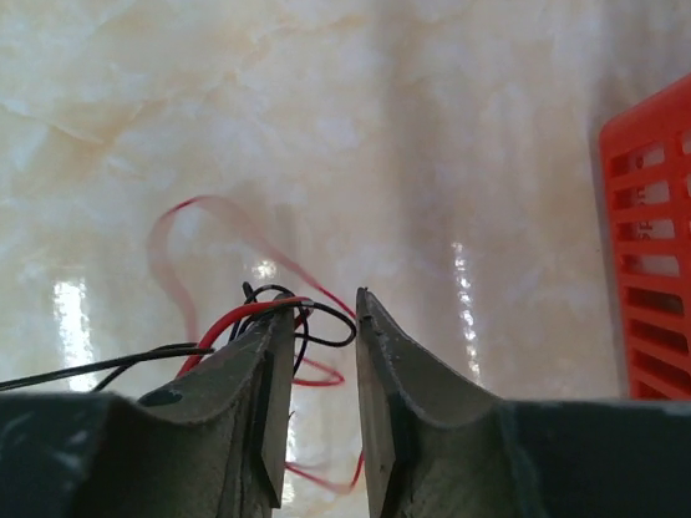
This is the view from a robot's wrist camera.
**Question:** Give the along-axis distance from the fingertip plane to the red basket near (669,151).
**Answer:** Still 5.7 cm.

